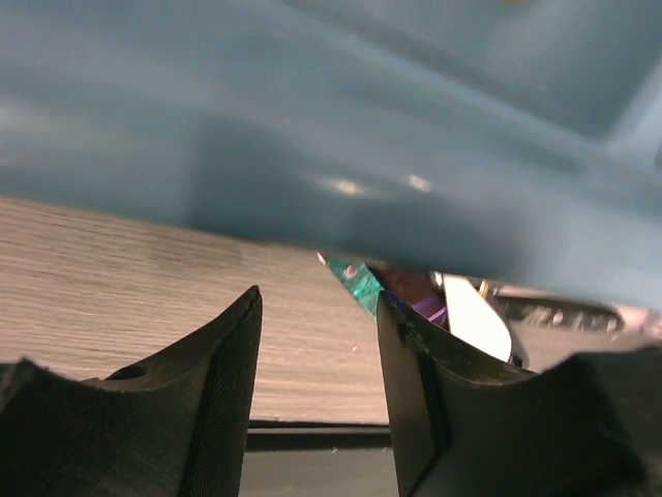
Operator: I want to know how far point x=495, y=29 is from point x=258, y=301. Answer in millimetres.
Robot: It's about 119mm.
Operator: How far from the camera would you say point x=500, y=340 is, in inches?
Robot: I'd estimate 7.3in.
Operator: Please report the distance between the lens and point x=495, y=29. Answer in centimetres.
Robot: Close to 12.5cm.
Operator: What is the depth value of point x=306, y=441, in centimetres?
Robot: Estimated at 24.0cm.
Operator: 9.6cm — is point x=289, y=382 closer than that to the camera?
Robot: nope
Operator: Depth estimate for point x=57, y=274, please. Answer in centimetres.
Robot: Around 14.2cm.
